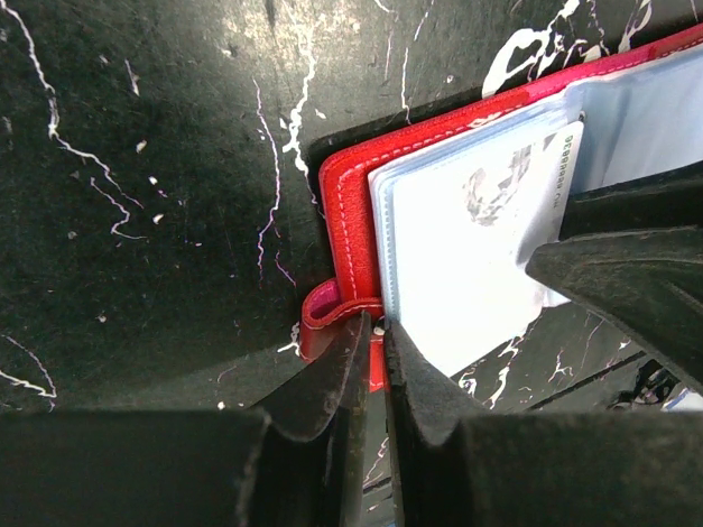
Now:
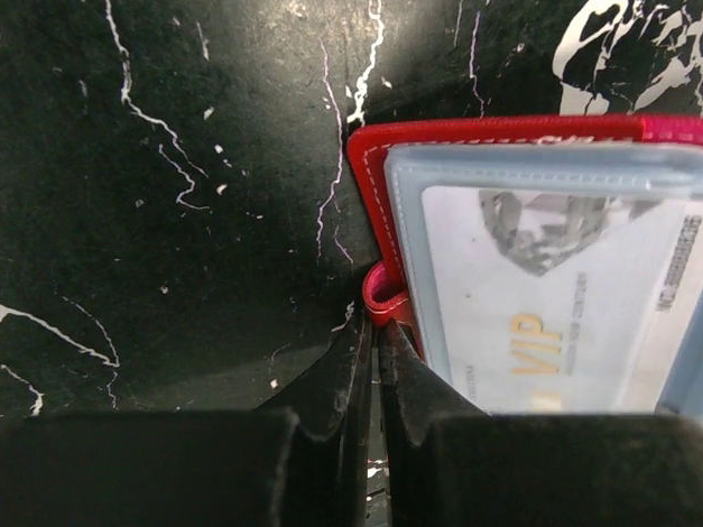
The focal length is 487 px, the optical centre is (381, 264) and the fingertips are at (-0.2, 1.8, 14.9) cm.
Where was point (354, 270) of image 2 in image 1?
[297, 292]
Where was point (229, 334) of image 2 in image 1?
[172, 359]
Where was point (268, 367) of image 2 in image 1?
[214, 389]
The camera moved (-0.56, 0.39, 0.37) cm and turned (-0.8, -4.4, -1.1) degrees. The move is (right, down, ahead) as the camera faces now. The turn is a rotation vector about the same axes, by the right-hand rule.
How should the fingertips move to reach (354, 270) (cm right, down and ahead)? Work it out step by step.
Match in image 1: (297, 292)
Lens distortion: small
Corrected for the turn = (297, 292) rotated by (0.8, 4.4, 1.1) degrees = (335, 284)
Disparity in x = 335 − 354 = -19 px
Pixels from centre = 335 − 381 = -46 px
Depth = (focal length × move right − pixels from centre × move ahead) / disparity = (487 × (-0.56) − (-46) × 0.37) / (-19) = (-272.72 − (-17.02)) / (-19) = -255.7 / (-19) = 13.5 cm
Right of the camera = (x − centre x) × depth / focal length = (354 − 381) × 13.5 / 487 = -0.7 cm
Down from the camera = (y − centre y) × depth / focal length = (270 − 264) × 13.5 / 487 = 0.2 cm
From the fingertips = (right, down, depth) − fingertips = (-0.7, 0.2, 13.5) − (-0.2, 1.8, 14.9) = (-0.5, -1.6, -1.4) cm
Between the fingers? no
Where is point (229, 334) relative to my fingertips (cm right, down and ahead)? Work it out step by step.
Match in image 1: (172, 359)
Lens distortion: small, but the point shifts too little to triangulate reliably
Estimated depth ≈ 13.0 cm
Right of the camera = (x − centre x) × depth / focal length = (229 − 381) × 13.0 / 487 = -4.1 cm
Down from the camera = (y − centre y) × depth / focal length = (334 − 264) × 13.0 / 487 = 1.9 cm
From the fingertips = (right, down, depth) − fingertips = (-4.1, 1.9, 13.0) − (-0.2, 1.8, 14.9) = (-3.9, 0.1, -1.9) cm
Between the fingers? maybe
